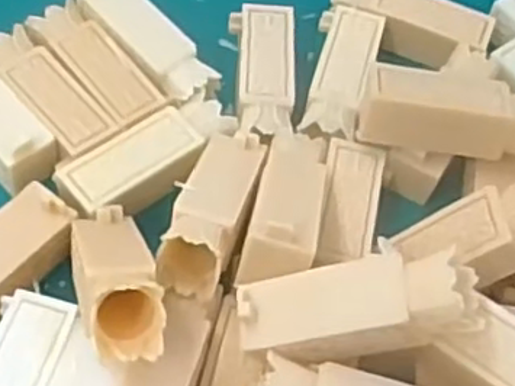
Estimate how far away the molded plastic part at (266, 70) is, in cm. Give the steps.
Edge pixels: (261, 4), (263, 135)
Actual span ≈ 4.8 cm
Span in the image = √((263 − 261)² + (135 − 4)²) = 131 px
Focal length ≈ 860 px
Distance from the camera = focal length × actual span / span in the image = 860 × 4.8 / 131 = 31.5 cm
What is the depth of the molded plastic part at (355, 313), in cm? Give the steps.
Edge pixels: (239, 326), (473, 286)
Actual span ≈ 6.3 cm
Span in the image = √((473 − 239)² + (326 − 286)²) = 237 px
Distance from the camera = focal length × actual span / span in the image = 860 × 6.3 / 237 = 22.9 cm
